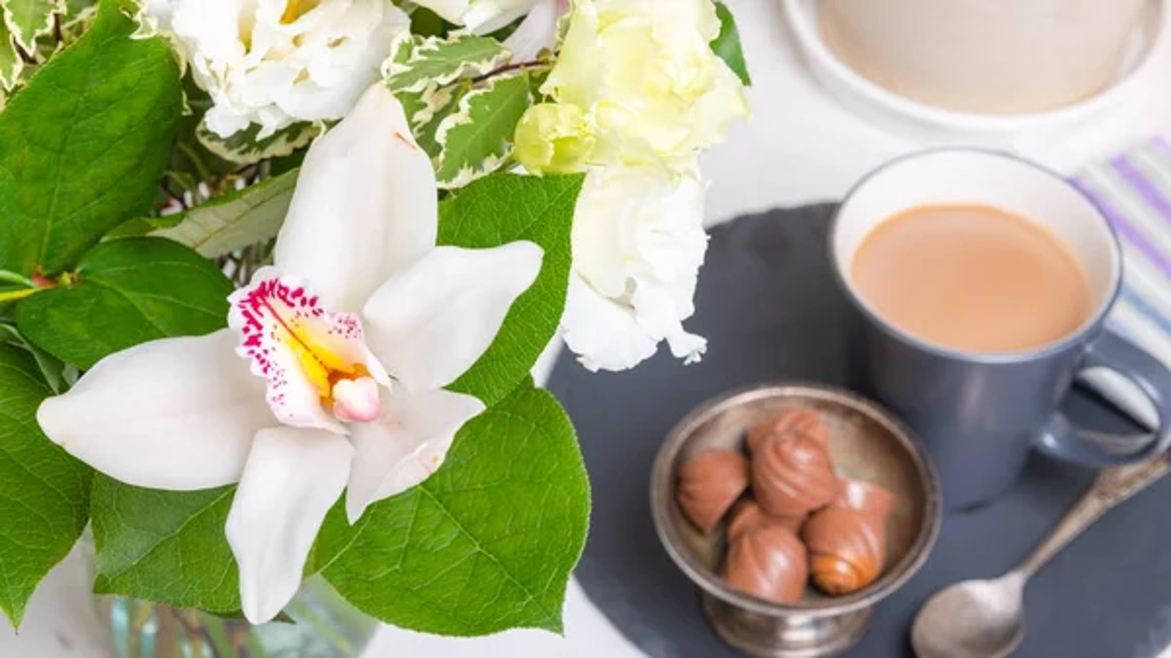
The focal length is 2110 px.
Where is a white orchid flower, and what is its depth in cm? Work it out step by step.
Pixel: (311, 360)
Opposite edges: (194, 489), (436, 188)
Size in the image = √((436 - 194)² + (489 - 188)²) = 386 px
Physical size ≈ 7.4 cm
Distance = focal length · physical size / size in the image = 2110 · 7.4 / 386 = 40.5 cm
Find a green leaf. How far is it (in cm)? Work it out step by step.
Pixel: (473, 530)
Opposite edges: (358, 608), (580, 455)
Size in the image = √((580 - 358)² + (608 - 455)²) = 270 px
Physical size ≈ 5.7 cm
Distance = focal length · physical size / size in the image = 2110 · 5.7 / 270 = 44.5 cm
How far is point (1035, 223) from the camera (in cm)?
69.8
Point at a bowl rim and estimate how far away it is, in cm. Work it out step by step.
Pixel: (756, 604)
Opposite edges: (650, 479), (939, 526)
Size in the image = √((939 - 650)² + (526 - 479)²) = 293 px
Physical size ≈ 8.6 cm
Distance = focal length · physical size / size in the image = 2110 · 8.6 / 293 = 61.9 cm
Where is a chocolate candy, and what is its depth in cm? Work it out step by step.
Pixel: (844, 549)
Opposite edges: (842, 594), (846, 508)
Size in the image = √((846 - 842)² + (594 - 508)²) = 86 px
Physical size ≈ 2.5 cm
Distance = focal length · physical size / size in the image = 2110 · 2.5 / 86 = 61.3 cm
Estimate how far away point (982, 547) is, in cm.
65.4
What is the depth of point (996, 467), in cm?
65.8
